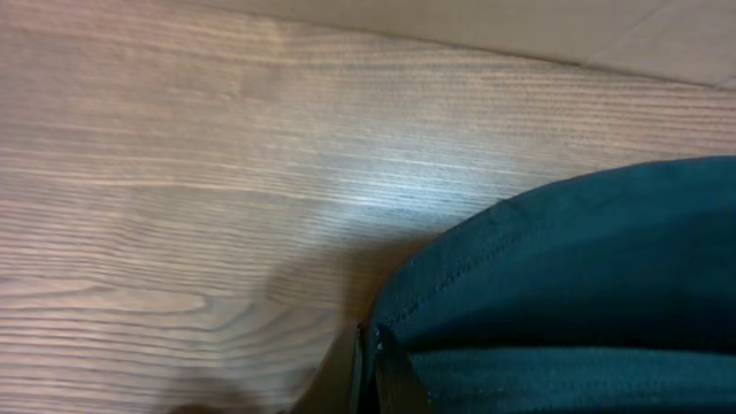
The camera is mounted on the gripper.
Let me know the depth of pixel (307, 93). No need to be exact.
roughly 33 cm
Depth of pixel (459, 98) from the viewer? No need to be exact.
roughly 35 cm
What depth does the camera see pixel (301, 119) at? No need to be exact.
roughly 33 cm
dist pixel (650, 46) to pixel (301, 119)? No need to be exact.
roughly 31 cm
Measure the straight-line distance from pixel (307, 93) to pixel (623, 112). No need to be exact.
roughly 31 cm
From the camera, how far is pixel (650, 46)? No need to be exact.
roughly 32 cm
Quick one: depth of pixel (209, 350)? No need to be exact.
roughly 29 cm
Camera-to-pixel (52, 27) range? No need to be exact.
roughly 32 cm
